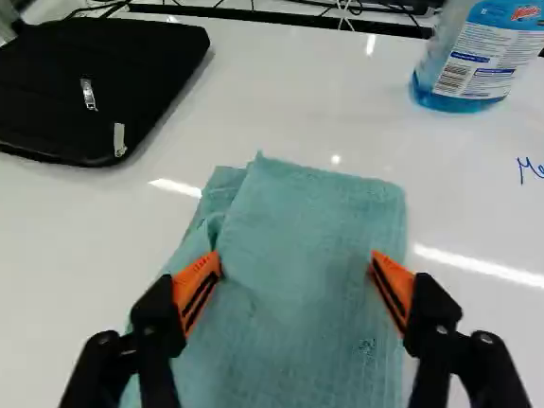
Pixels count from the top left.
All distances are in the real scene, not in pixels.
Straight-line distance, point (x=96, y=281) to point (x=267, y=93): 29 centimetres.
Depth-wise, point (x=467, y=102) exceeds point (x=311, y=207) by 5 centimetres.
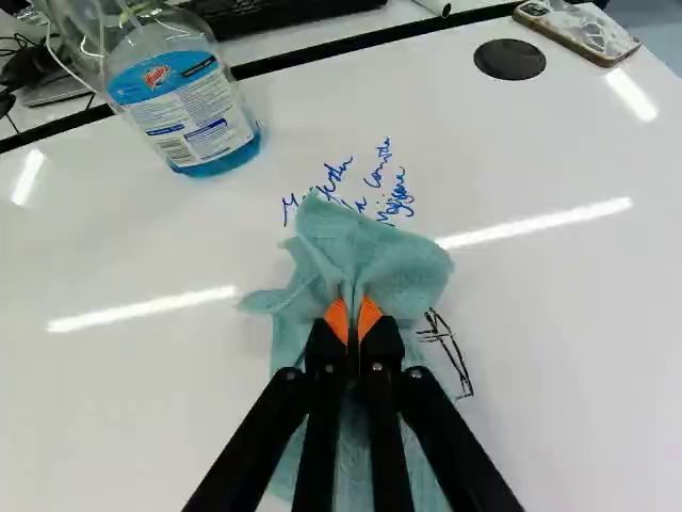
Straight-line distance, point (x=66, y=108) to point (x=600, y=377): 74 centimetres.
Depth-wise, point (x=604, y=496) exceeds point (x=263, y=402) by 5 centimetres.
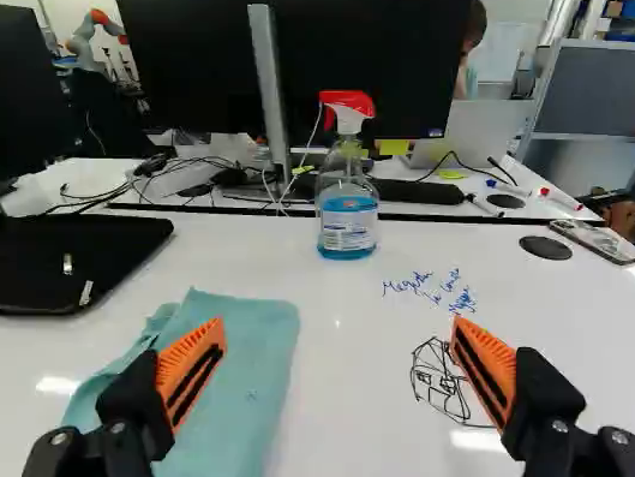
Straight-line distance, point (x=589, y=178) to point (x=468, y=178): 167 centimetres.
